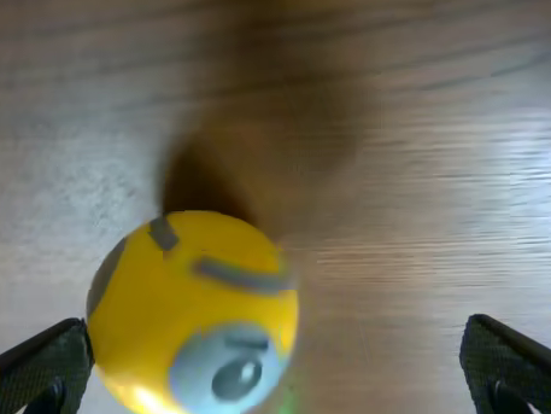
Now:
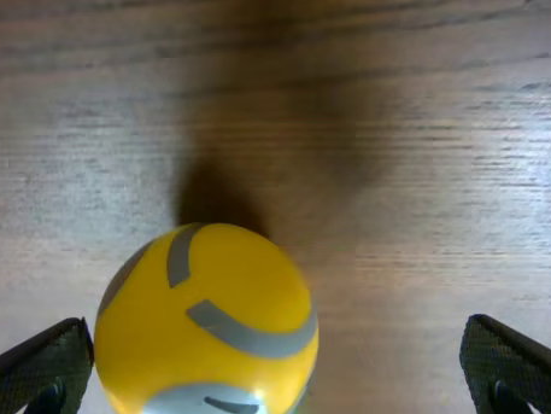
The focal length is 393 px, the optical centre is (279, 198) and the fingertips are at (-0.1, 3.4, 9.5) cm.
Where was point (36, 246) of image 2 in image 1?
[14, 252]
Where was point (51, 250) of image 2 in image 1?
[28, 254]
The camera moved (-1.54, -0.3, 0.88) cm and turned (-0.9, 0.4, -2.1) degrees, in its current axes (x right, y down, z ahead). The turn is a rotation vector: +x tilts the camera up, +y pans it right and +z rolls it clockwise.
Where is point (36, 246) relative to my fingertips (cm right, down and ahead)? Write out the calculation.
Same point in image 1: (14, 252)
Lens distortion: small
Without the rotation = (14, 252) rotated by (0.9, -0.4, 2.1) degrees = (9, 236)
Parallax in x = 9 - 36 = -27 px
Pixels from centre = 9 - 279 = -270 px
Depth = (focal length × move right - pixels from centre × move ahead) / parallax = (393 × (-1.54) - (-270) × 0.88) / (-27) = (-605.22 - (-237.6)) / (-27) = -367.62 / (-27) = 13.6 cm
Right of the camera = (x - centre x) × depth / focal length = (36 - 279) × 13.6 / 393 = -8.4 cm
Down from the camera = (y - centre y) × depth / focal length = (246 - 198) × 13.6 / 393 = 1.7 cm
From the fingertips = (right, down, depth) - fingertips = (-8.4, 1.7, 13.6) - (-0.1, 3.4, 9.5) = (-8.3, -1.7, 4.1) cm
Would closing now pinch that exact spot? no
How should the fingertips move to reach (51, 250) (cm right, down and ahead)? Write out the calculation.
Same point in image 1: (28, 254)
Lens distortion: small
Without the rotation = (28, 254) rotated by (0.9, -0.4, 2.1) degrees = (23, 239)
Parallax in x = 23 - 51 = -28 px
Pixels from centre = 23 - 279 = -256 px
Depth = (focal length × move right - pixels from centre × move ahead) / parallax = (393 × (-1.54) - (-256) × 0.88) / (-28) = (-605.22 - (-225.28)) / (-28) = -379.94 / (-28) = 13.6 cm
Right of the camera = (x - centre x) × depth / focal length = (51 - 279) × 13.6 / 393 = -7.9 cm
Down from the camera = (y - centre y) × depth / focal length = (250 - 198) × 13.6 / 393 = 1.8 cm
From the fingertips = (right, down, depth) - fingertips = (-7.9, 1.8, 13.6) - (-0.1, 3.4, 9.5) = (-7.8, -1.6, 4.1) cm
Would closing now pinch that exact spot? no
